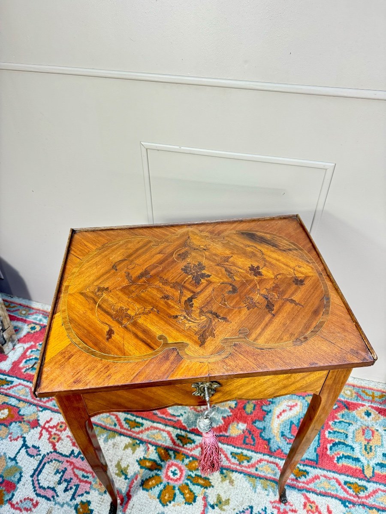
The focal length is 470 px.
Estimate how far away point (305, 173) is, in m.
1.047
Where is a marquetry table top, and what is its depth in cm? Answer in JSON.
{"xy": [194, 308], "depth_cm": 87.5}
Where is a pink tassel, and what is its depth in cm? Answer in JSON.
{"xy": [209, 454], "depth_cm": 85.9}
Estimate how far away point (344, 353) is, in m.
0.797
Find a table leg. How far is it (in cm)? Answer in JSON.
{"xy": [312, 423], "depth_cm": 91.7}
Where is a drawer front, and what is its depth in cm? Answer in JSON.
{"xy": [187, 398], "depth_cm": 85.1}
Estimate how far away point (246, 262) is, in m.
0.963
